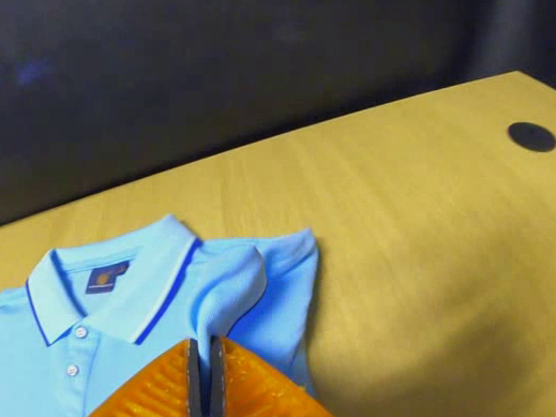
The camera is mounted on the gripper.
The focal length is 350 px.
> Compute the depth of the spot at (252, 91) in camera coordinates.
The distance between the lens and the spot at (252, 91) is 13.1 in.
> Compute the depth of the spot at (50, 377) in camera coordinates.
The distance between the lens and the spot at (50, 377) is 7.2 in.
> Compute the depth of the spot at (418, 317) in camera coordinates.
The distance between the lens and the spot at (418, 317) is 7.6 in.
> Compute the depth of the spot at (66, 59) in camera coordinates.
The distance between the lens and the spot at (66, 59) is 9.6 in.
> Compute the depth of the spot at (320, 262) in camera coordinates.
The distance between the lens and the spot at (320, 262) is 9.5 in.
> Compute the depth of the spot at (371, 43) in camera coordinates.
The distance between the lens and the spot at (371, 43) is 13.0 in.
